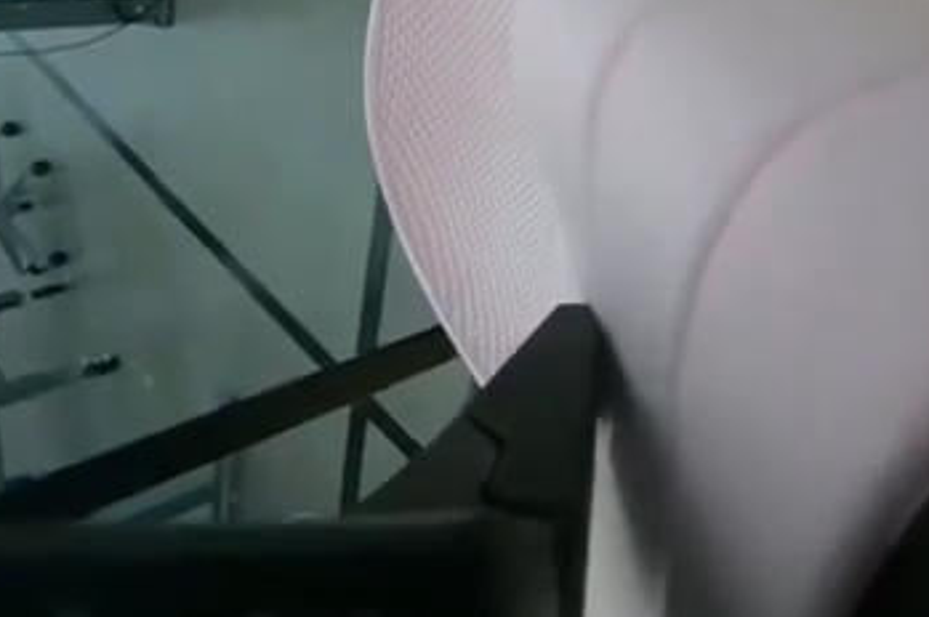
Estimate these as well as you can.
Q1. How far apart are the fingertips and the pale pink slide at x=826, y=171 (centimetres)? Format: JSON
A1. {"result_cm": 3.7}

